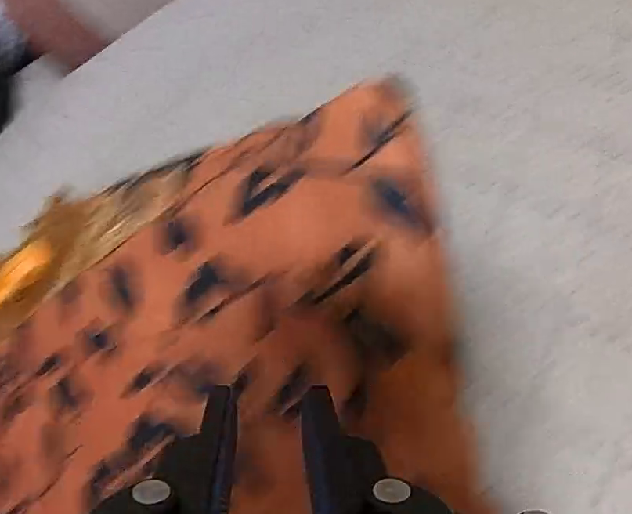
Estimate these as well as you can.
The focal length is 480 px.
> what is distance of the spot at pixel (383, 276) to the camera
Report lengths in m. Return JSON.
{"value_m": 0.157}
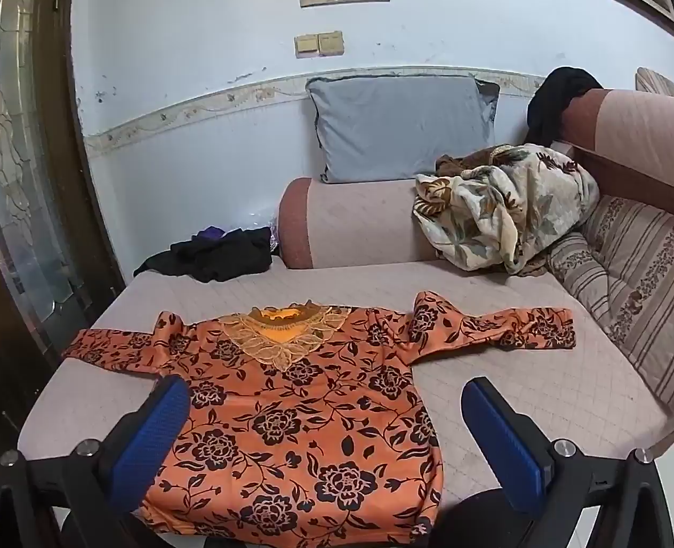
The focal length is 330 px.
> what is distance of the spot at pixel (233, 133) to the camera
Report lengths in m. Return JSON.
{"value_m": 1.081}
